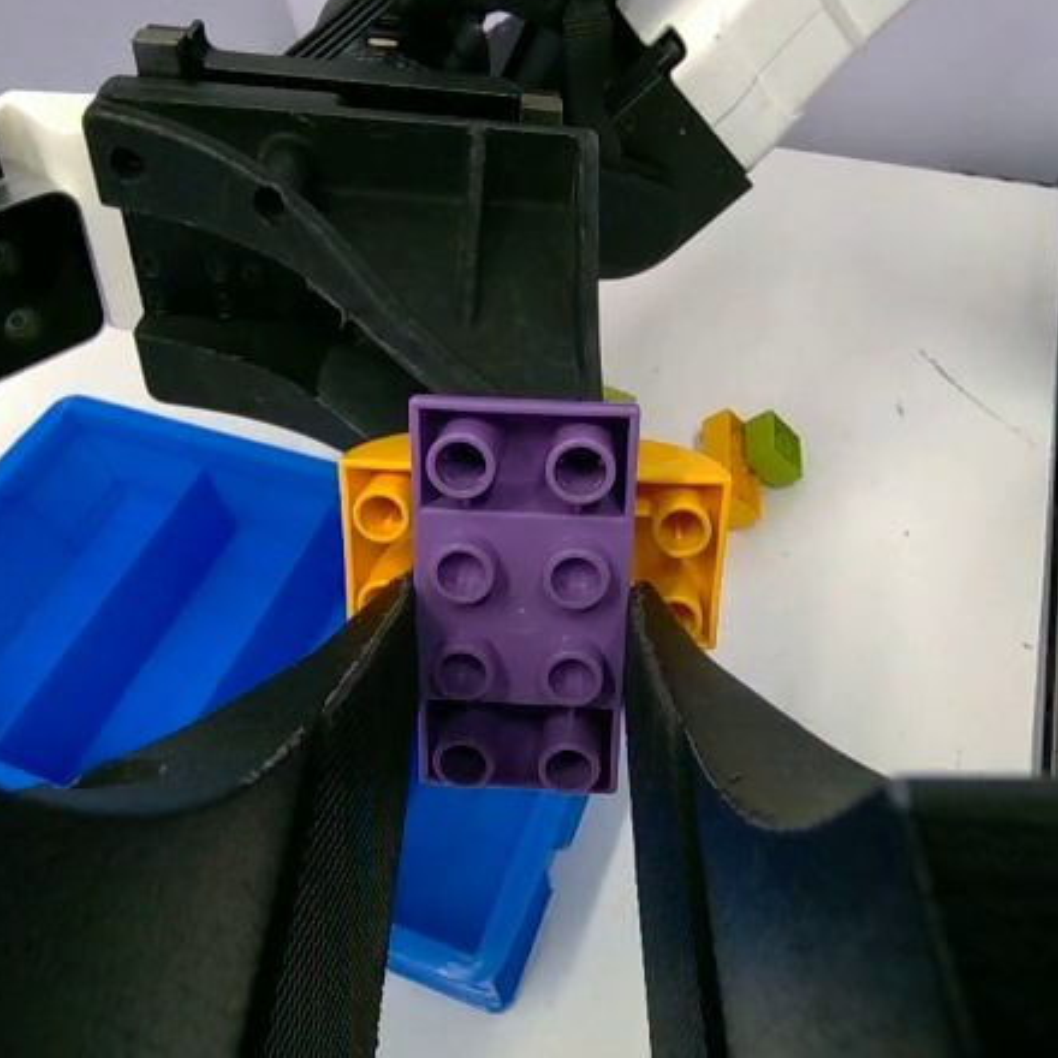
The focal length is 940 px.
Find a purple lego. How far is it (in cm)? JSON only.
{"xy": [520, 590], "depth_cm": 13.9}
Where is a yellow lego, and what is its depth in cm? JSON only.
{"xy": [681, 535], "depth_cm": 15.3}
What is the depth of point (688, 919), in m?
0.072
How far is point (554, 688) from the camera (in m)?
0.142
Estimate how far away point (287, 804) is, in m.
0.075
